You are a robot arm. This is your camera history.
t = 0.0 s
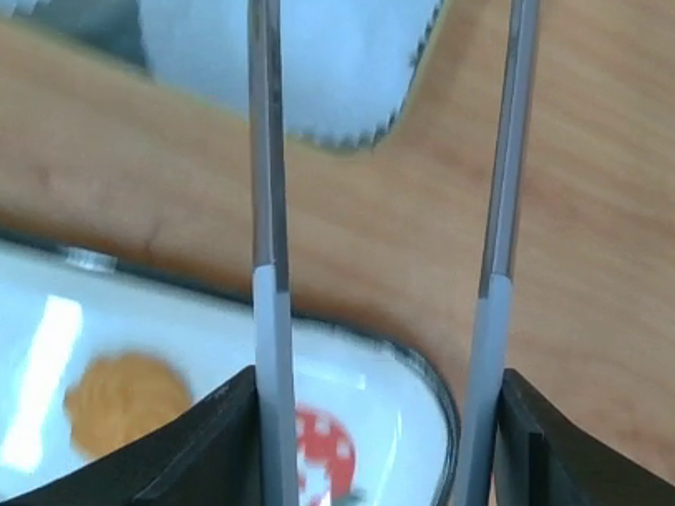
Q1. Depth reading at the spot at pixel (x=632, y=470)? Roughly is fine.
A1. 8 cm.

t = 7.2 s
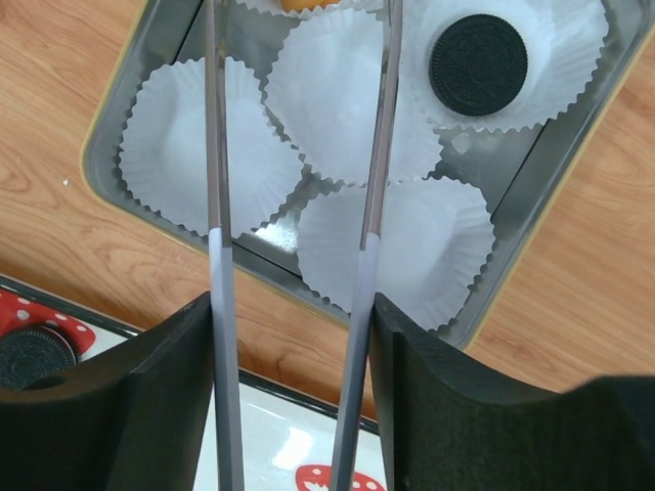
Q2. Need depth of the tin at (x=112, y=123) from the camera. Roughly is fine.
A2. 18 cm.

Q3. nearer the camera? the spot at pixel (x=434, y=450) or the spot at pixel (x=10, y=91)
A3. The spot at pixel (x=434, y=450).

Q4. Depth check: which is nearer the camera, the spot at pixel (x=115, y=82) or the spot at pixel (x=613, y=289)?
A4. The spot at pixel (x=115, y=82).

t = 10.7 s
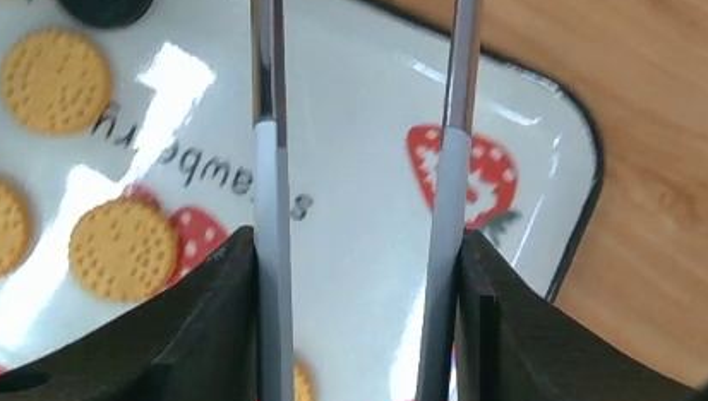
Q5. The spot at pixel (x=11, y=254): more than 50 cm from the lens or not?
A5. No.

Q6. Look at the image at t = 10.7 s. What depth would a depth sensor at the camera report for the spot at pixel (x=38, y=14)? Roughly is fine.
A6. 34 cm.

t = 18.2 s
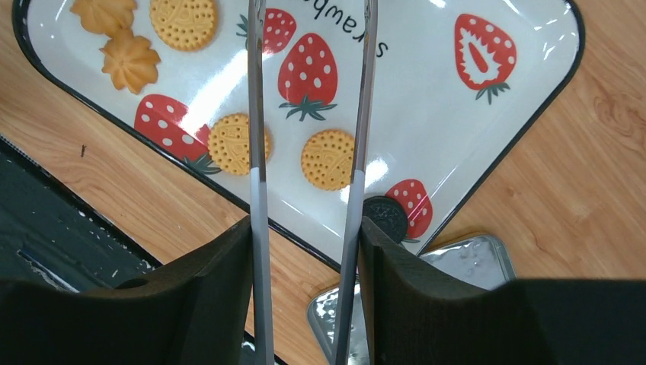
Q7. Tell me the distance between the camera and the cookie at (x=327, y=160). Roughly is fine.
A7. 26 cm.

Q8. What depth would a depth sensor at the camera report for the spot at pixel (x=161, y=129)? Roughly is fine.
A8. 26 cm.

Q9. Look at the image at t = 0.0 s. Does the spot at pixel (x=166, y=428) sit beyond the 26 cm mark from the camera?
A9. No.

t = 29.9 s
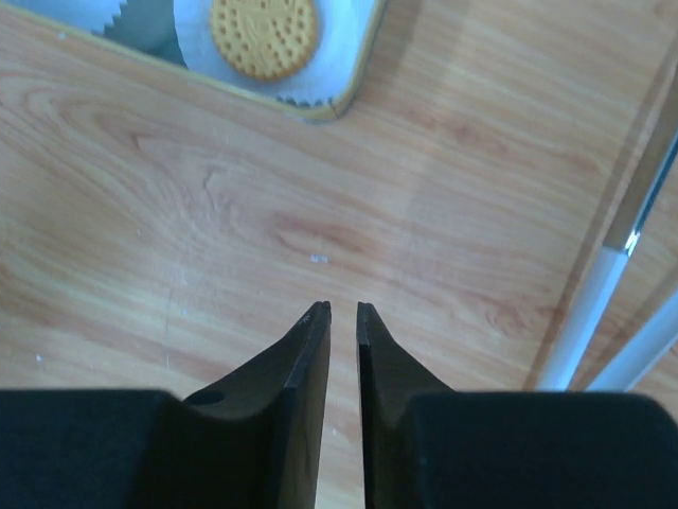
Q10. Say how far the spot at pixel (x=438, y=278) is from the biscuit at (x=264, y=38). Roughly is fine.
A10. 15 cm.

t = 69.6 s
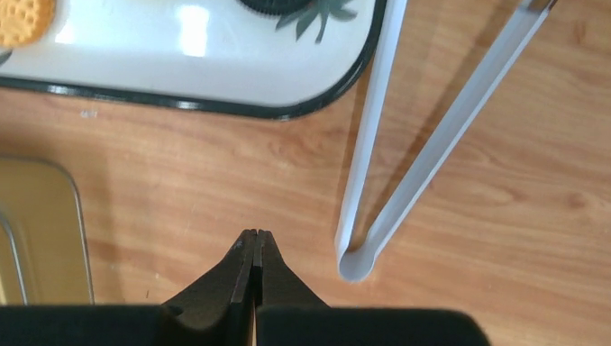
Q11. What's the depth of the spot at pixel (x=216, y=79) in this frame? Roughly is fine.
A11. 19 cm.

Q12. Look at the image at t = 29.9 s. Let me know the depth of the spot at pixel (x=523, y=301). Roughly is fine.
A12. 25 cm.

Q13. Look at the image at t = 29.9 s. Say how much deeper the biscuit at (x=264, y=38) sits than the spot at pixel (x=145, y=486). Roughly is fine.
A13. 17 cm.

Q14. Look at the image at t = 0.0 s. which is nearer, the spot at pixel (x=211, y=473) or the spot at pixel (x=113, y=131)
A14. The spot at pixel (x=211, y=473).

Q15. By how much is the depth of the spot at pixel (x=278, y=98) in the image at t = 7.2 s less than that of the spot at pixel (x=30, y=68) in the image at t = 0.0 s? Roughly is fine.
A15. 5 cm.

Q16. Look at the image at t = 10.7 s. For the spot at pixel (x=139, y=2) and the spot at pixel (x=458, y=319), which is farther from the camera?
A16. The spot at pixel (x=139, y=2).

